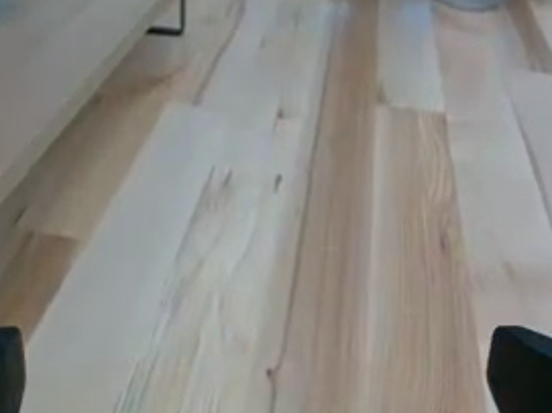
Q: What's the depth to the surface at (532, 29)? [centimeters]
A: approximately 58.3 cm
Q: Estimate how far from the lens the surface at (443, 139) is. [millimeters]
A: approximately 415 mm
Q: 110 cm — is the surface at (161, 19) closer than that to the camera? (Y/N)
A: Y
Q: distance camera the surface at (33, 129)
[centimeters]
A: approximately 29.9 cm
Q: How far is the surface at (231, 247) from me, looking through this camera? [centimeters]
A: approximately 31.1 cm
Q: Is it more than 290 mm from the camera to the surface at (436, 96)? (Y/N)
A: Y
